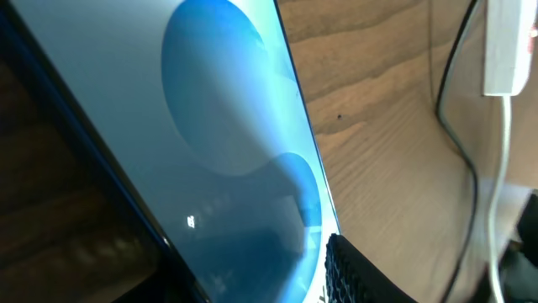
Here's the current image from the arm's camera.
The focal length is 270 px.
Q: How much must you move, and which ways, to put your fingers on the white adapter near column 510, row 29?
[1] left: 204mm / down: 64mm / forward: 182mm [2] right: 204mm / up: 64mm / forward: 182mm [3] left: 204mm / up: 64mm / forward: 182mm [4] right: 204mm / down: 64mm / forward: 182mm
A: [2] right: 204mm / up: 64mm / forward: 182mm
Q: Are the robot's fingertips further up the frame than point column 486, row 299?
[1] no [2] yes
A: [2] yes
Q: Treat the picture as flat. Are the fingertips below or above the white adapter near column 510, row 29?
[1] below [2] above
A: [1] below
